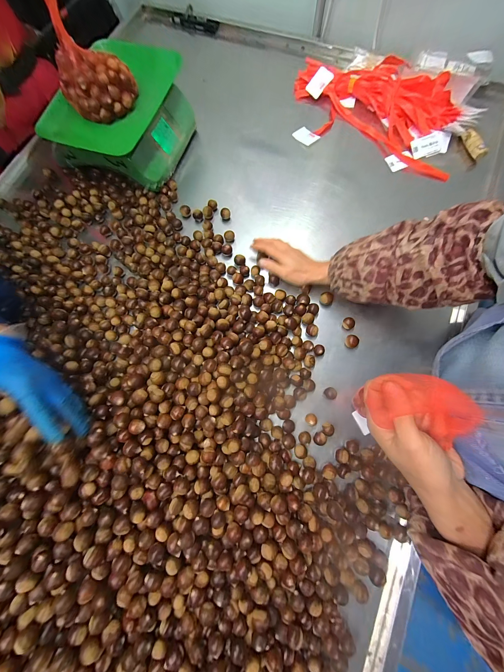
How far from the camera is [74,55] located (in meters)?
0.42

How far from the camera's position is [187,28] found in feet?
2.25

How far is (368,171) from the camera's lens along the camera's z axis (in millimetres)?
561

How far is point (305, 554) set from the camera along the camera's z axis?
355 millimetres

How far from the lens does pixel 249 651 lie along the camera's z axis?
0.33 meters

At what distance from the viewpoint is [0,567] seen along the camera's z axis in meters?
0.30

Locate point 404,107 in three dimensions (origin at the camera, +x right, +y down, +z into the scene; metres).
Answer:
(0.355, -0.530, 0.559)

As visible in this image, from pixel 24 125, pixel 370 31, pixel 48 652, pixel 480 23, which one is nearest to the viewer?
pixel 48 652

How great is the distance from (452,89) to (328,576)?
95.9cm

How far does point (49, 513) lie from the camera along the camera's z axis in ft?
1.09

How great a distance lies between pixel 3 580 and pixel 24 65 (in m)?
0.94

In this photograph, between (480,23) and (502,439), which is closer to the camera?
(502,439)

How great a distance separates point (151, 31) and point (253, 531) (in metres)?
1.28

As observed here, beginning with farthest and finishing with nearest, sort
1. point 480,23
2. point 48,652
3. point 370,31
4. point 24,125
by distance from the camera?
1. point 480,23
2. point 370,31
3. point 24,125
4. point 48,652

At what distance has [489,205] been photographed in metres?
0.29

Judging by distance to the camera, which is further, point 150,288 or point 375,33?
point 375,33

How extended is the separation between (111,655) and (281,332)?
0.51 metres

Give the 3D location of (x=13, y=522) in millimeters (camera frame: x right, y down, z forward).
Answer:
(-310, 243, 313)

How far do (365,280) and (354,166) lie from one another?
35.1 centimetres

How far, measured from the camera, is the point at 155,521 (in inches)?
13.59

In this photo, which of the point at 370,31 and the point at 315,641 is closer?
the point at 315,641

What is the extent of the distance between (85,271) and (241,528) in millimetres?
553

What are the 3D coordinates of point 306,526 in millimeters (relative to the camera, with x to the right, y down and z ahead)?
(83, 290, 366)
